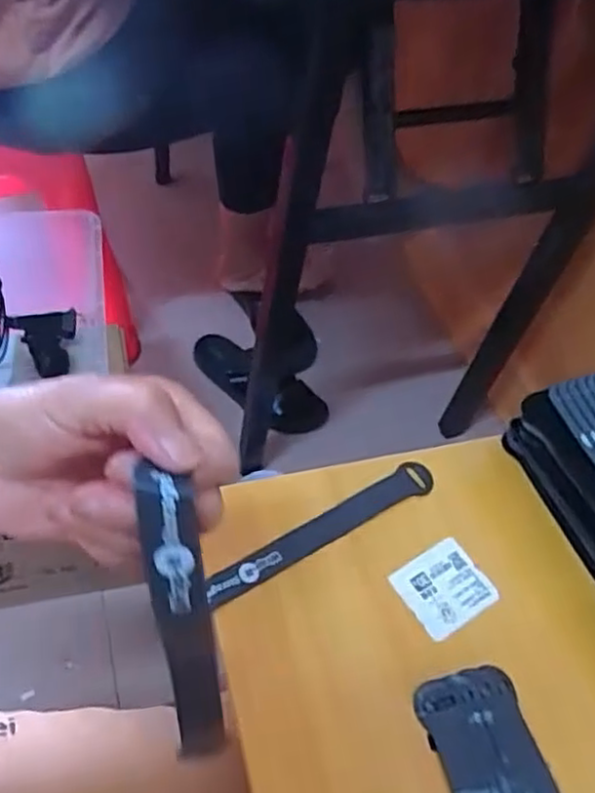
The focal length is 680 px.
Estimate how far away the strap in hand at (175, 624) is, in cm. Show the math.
Edges: (160, 468), (202, 758)
Real size ≈ 11.6 cm
Size in pixels = √((202 - 160)² + (758 - 468)²) = 293 px
Distance = focal length × real size / size in pixels = 680 × 11.6 / 293 = 26.9 cm
